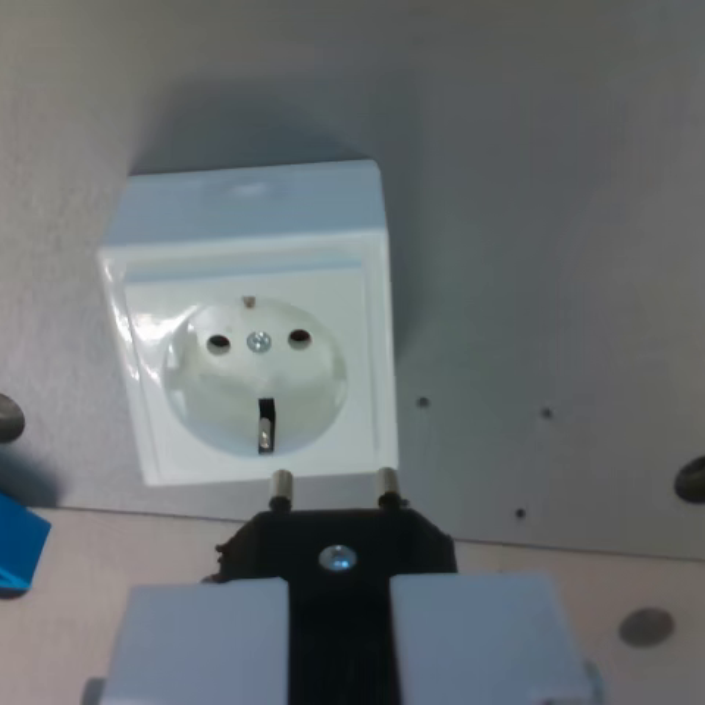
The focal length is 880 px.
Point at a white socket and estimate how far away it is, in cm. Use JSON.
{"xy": [247, 275], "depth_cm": 18.4}
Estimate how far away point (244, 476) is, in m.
0.208
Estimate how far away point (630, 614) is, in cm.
29.6
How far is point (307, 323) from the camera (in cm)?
20.4
